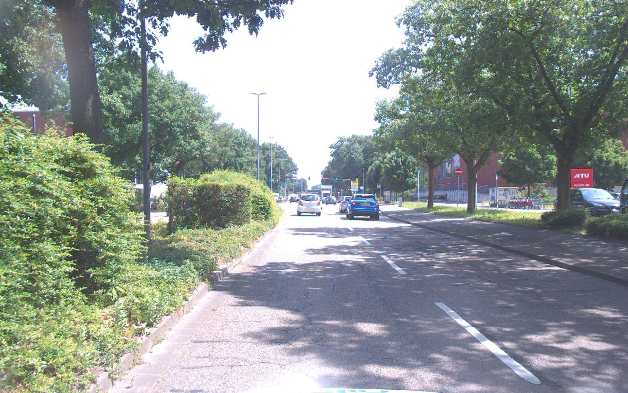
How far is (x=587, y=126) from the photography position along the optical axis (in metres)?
19.4

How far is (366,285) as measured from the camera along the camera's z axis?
28.8 feet

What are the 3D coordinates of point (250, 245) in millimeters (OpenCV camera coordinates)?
(-1798, 1310, 13840)

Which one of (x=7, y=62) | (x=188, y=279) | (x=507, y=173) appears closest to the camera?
(x=188, y=279)

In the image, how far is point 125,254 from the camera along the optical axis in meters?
5.89

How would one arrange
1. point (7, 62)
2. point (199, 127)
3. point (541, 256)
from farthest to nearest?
point (199, 127) → point (7, 62) → point (541, 256)

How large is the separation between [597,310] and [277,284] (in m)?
4.78

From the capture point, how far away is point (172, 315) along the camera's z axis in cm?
601

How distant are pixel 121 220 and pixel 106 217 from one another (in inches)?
17.9

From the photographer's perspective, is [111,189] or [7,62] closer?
[111,189]

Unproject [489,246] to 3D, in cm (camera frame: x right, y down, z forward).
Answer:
(498, 149, 1546)

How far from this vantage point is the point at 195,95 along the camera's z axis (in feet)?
198

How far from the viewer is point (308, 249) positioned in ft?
47.8

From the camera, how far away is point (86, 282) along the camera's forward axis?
584cm

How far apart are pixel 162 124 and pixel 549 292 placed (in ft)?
134

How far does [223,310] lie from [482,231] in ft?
47.4

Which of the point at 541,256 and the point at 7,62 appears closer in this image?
the point at 541,256

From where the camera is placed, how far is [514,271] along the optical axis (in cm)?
1056

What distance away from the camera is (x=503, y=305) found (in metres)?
7.43

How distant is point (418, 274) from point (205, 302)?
4521 mm

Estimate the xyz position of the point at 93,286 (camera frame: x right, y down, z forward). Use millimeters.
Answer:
(-2447, 959, 5721)

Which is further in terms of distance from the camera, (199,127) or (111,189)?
(199,127)

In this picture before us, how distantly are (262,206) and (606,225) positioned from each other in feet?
43.7
